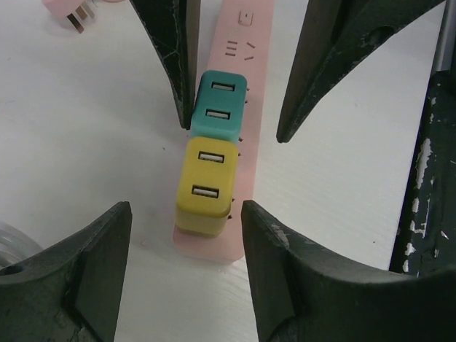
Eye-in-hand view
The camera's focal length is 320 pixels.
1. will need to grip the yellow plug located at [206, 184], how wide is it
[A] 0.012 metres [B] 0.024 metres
[B]
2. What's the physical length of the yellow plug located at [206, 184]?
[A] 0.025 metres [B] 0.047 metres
[B]
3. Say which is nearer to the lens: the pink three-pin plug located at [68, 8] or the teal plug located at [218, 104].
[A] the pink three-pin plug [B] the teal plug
[B]
